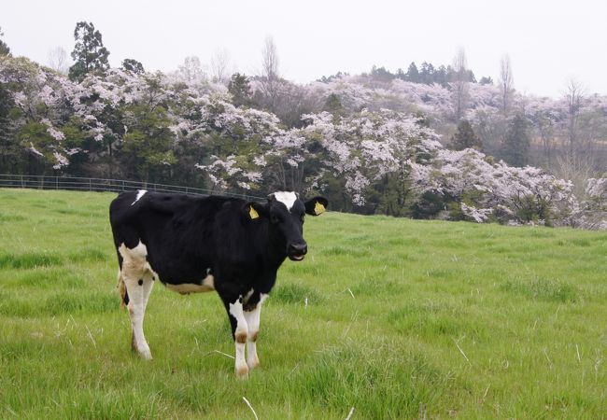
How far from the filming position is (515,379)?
4.39 m

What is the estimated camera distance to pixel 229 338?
17.9 ft

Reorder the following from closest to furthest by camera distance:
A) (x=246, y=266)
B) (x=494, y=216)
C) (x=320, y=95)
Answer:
1. (x=246, y=266)
2. (x=494, y=216)
3. (x=320, y=95)

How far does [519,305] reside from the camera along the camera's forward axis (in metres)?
7.33

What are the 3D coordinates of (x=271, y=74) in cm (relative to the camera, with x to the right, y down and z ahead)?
(-358, -1508, 5756)

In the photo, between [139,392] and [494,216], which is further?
[494,216]

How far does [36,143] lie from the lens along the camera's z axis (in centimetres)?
3525

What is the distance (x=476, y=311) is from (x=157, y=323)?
4.07 meters

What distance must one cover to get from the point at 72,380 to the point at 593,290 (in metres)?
7.96

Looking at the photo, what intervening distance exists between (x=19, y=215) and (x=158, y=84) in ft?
90.1

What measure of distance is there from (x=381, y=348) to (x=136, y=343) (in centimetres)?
242

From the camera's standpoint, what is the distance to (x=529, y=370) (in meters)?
4.61

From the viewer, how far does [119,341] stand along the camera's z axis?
17.3 feet

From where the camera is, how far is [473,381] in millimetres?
4211

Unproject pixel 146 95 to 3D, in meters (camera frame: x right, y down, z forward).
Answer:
(-12.53, -9.11, 41.28)

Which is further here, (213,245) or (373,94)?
(373,94)

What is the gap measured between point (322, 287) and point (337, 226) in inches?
433

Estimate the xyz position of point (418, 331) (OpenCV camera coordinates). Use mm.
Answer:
(1322, 1397, 5945)

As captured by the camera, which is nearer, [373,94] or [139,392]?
[139,392]

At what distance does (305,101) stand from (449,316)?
48.5 m

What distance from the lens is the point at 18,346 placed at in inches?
181

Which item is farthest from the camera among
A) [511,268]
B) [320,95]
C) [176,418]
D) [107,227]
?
[320,95]

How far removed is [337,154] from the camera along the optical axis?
4062cm
